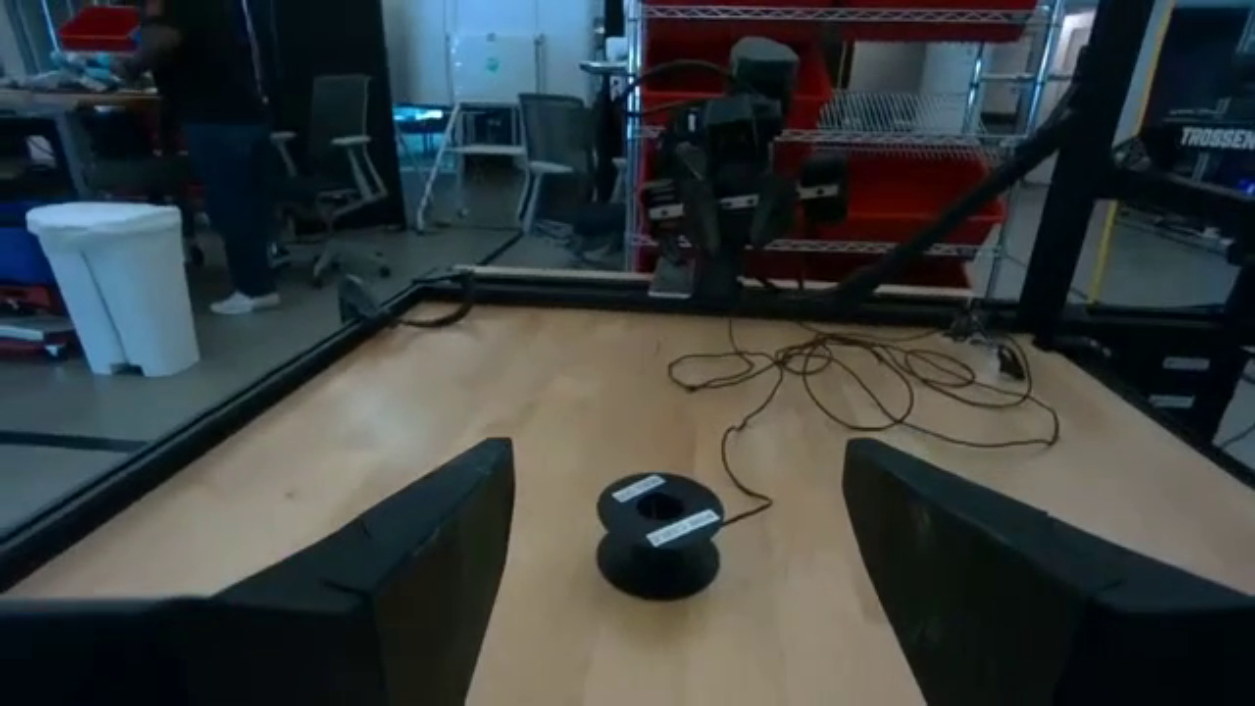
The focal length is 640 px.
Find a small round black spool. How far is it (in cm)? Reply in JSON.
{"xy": [659, 510], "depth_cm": 35.9}
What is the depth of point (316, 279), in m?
3.566
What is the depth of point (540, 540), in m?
0.368
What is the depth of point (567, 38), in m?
4.700
